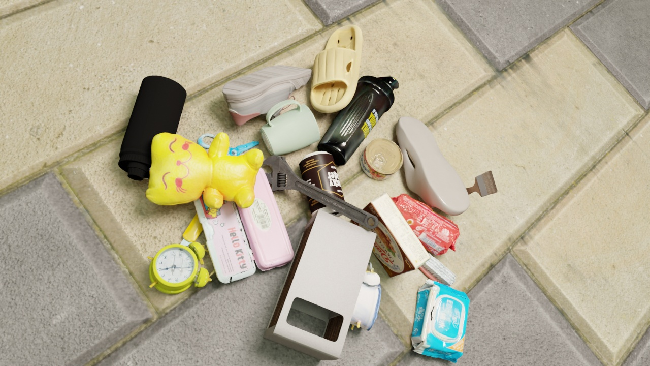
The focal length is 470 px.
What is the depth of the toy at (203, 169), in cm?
82.8
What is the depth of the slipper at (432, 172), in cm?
101.8
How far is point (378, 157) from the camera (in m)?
0.987
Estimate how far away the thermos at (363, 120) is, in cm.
100.7
